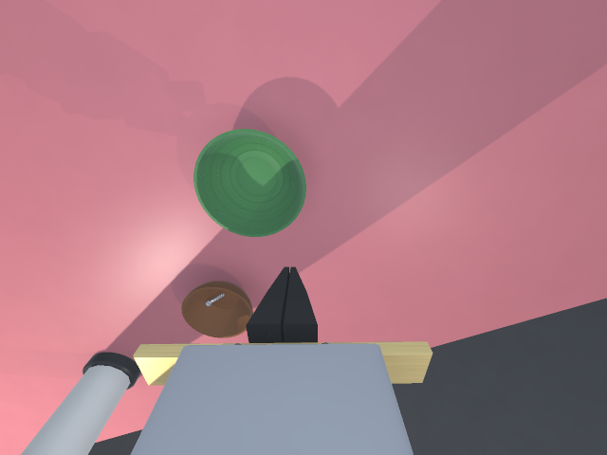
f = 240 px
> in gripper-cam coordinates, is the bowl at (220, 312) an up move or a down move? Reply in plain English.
Go down to aim at the bowl at (220, 312).
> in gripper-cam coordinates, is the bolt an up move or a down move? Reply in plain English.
Go down to aim at the bolt.
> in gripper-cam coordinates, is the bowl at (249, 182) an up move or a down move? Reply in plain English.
Go up to aim at the bowl at (249, 182).
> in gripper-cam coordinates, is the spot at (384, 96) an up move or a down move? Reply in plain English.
Go up to aim at the spot at (384, 96).
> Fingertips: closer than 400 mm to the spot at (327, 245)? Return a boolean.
True
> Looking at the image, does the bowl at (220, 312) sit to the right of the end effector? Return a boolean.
False
